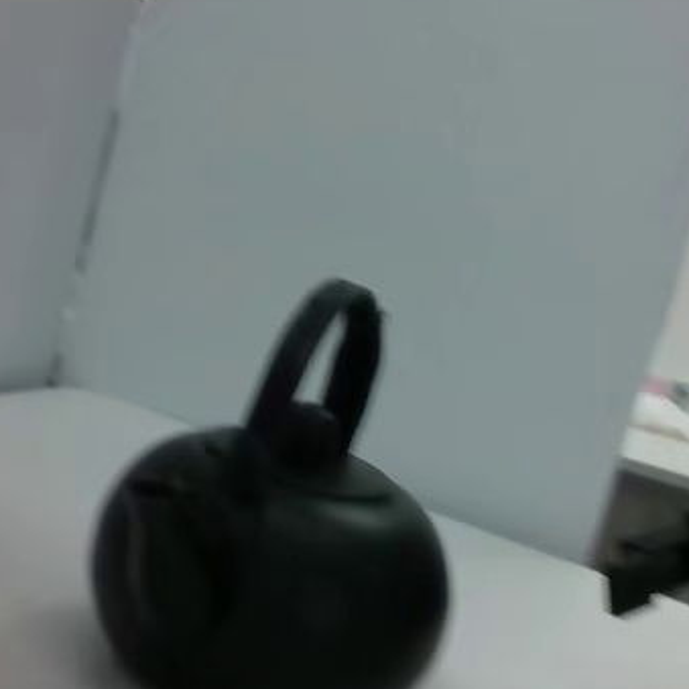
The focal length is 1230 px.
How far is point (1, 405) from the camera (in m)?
0.82
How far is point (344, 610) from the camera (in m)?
0.41
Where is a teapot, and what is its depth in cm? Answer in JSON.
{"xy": [271, 574], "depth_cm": 40.3}
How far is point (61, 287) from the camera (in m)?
0.91
